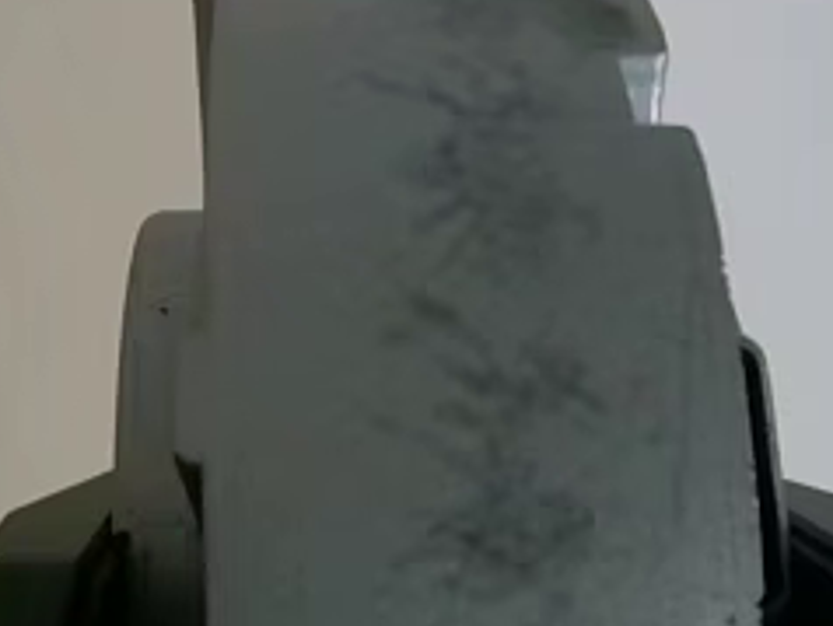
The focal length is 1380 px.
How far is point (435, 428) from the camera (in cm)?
7.1
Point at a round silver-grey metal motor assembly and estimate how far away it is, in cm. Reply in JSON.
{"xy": [442, 473], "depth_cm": 7.0}
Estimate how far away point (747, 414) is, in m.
0.076
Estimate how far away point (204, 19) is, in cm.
8.8
